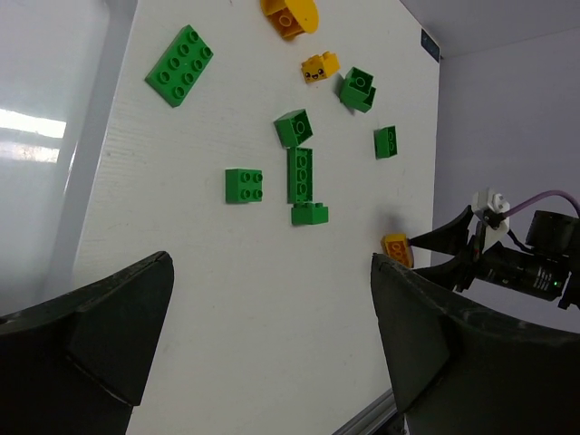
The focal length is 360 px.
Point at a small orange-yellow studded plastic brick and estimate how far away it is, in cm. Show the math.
Pixel: (317, 68)
Opposite edges: (303, 72), (338, 61)
Size in pixels = sqrt((338 - 303)**2 + (72 - 61)**2) = 37 px
Real size ~ 4.4 cm
Distance = focal length * real size / size in pixels = 360 * 4.4 / 37 = 42.8 cm
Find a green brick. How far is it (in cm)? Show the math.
Pixel: (184, 61)
Opposite edges: (164, 53), (197, 78)
Size in pixels = sqrt((197 - 164)**2 + (78 - 53)**2) = 41 px
Real size ~ 3.3 cm
Distance = focal length * real size / size in pixels = 360 * 3.3 / 41 = 29.0 cm
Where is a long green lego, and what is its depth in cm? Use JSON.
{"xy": [299, 156], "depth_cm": 41.6}
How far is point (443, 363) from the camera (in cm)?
8.0
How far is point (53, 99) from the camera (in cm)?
23.3
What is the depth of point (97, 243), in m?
0.26
